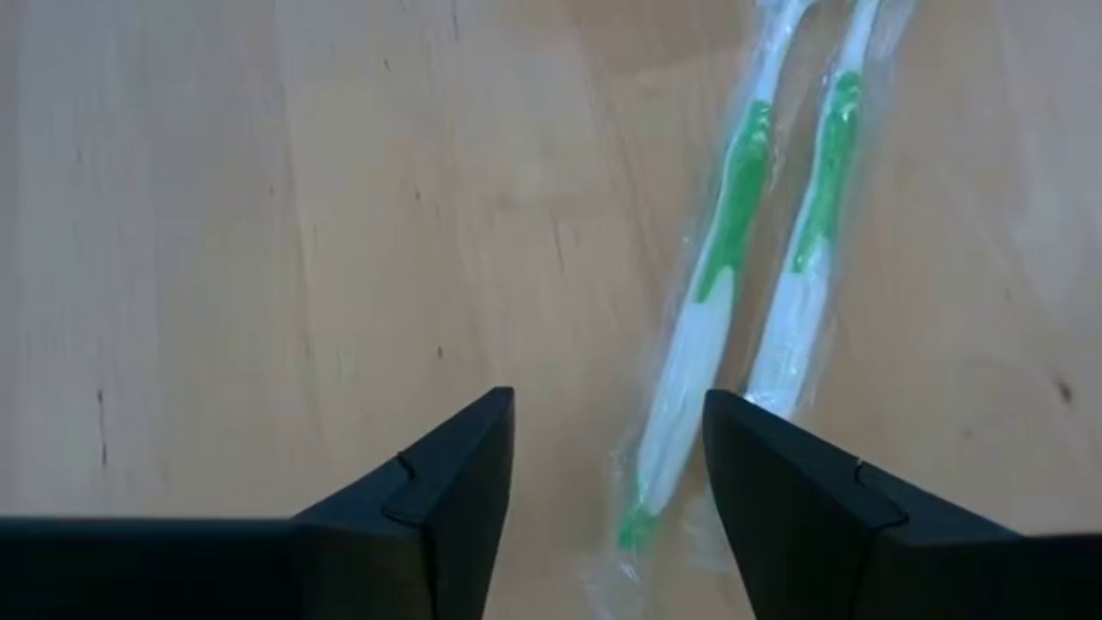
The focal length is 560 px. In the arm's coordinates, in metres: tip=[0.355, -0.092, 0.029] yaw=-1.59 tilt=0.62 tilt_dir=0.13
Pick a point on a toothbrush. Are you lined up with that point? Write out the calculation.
Toothbrush: pixel (694, 359)
Spot straight below the gripper: (610, 424)
Offset right in the picture ≈ 0.022 m
Offset up in the picture ≈ 0.015 m
Picture right, in the arm's axes = (cos(yaw), sin(yaw)) = (cos(-1.59), sin(-1.59)) = (-0.019, -1.000)
Picture up, in the arm's axes = (-sin(yaw), cos(yaw)) = (1.000, -0.019)
Move = offset right · picture right + offset up · picture up = 0.022 · (-0.019, -1.000) + 0.015 · (1.000, -0.019) = (0.015, -0.022) m
Goal = tip + move = (0.355, -0.092) + (0.015, -0.022) = (0.370, -0.114) m
Length of the move = √(0.015² + (-0.022)²) = 0.027 m
Lined up (within 0.02 m)? 0.027 ≥ 0.02, so no
